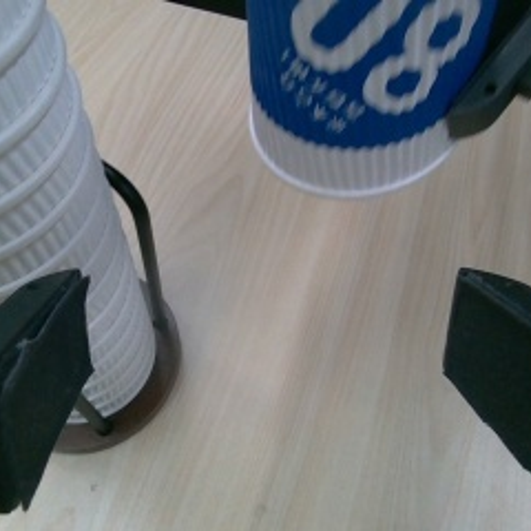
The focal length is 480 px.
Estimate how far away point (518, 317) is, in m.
0.070
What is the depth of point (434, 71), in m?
0.123
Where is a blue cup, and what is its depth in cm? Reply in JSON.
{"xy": [363, 63], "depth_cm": 11.8}
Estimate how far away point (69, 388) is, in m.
0.090
